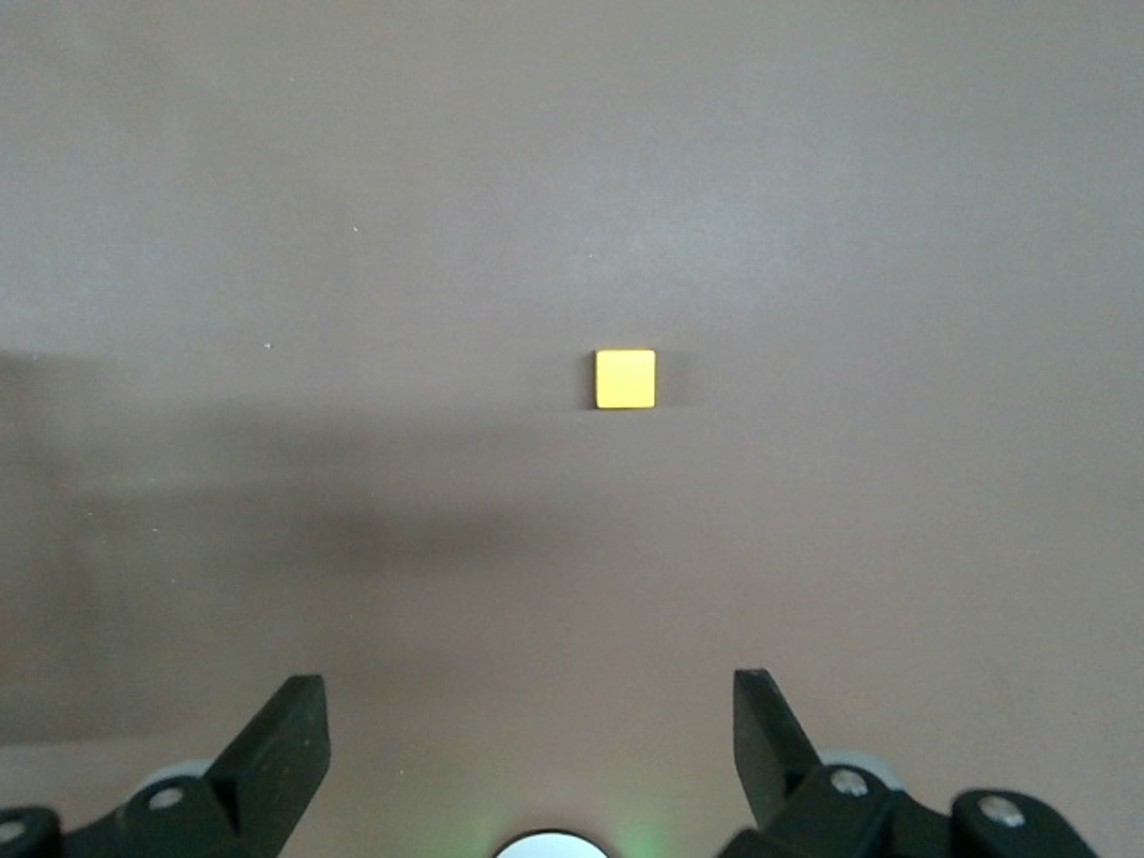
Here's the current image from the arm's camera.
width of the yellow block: 54 mm.
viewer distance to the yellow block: 634 mm.
